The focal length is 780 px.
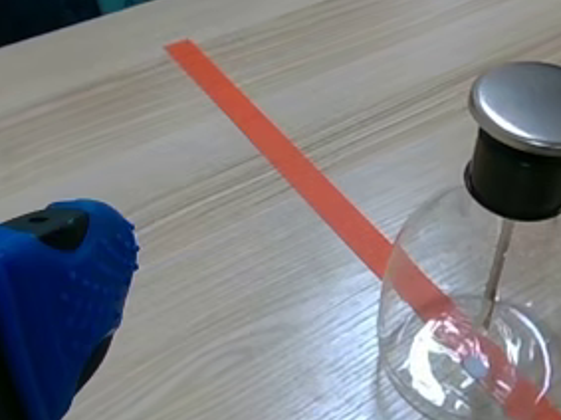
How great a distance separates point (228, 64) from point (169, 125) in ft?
0.228

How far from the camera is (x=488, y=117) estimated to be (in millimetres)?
246

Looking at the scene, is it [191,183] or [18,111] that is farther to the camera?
[18,111]

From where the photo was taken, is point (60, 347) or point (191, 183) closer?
point (60, 347)

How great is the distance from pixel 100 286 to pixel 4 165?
388mm

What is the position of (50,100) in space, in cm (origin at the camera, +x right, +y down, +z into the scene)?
(-14.2, -6.9, 50.9)

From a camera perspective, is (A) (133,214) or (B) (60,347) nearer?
(B) (60,347)

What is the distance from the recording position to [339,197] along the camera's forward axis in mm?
437

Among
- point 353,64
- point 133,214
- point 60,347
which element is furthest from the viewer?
point 353,64

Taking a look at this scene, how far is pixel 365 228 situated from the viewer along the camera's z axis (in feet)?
1.374

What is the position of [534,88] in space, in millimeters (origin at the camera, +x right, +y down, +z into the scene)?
(86, -41, 255)

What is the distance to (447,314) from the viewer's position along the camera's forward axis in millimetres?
299

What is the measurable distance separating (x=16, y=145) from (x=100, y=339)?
0.398 metres

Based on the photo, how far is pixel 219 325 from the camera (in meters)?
0.381

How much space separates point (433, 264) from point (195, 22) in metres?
0.330

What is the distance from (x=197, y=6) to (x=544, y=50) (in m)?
0.251

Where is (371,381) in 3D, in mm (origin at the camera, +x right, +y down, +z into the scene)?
(42, 78, 355)

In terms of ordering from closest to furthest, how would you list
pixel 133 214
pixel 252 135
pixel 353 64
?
pixel 133 214
pixel 252 135
pixel 353 64

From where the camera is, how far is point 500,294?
0.947ft

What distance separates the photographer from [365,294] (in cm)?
38.9

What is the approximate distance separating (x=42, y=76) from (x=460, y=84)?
272 mm

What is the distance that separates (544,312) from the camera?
0.291 meters

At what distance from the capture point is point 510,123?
0.243m
